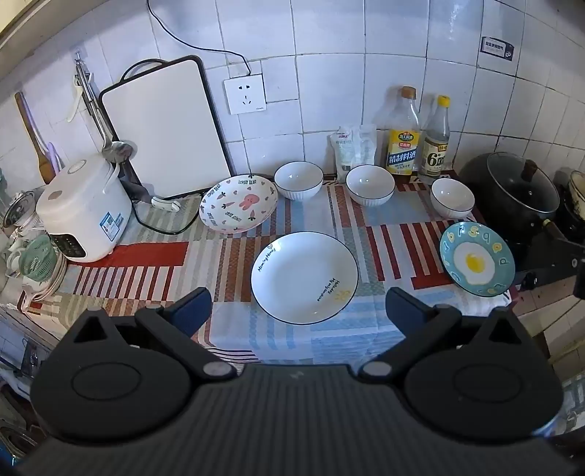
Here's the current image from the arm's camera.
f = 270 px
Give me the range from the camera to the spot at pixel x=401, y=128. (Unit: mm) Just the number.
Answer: 588
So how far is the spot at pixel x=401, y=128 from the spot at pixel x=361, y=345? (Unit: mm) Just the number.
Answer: 489
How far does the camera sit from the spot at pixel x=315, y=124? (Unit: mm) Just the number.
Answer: 638
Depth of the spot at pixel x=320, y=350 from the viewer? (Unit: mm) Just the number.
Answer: 492
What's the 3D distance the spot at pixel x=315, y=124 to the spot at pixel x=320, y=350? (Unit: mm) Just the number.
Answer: 509
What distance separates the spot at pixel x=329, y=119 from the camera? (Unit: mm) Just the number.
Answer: 628
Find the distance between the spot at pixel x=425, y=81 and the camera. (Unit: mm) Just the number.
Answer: 539
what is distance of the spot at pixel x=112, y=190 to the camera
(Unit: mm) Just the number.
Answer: 582
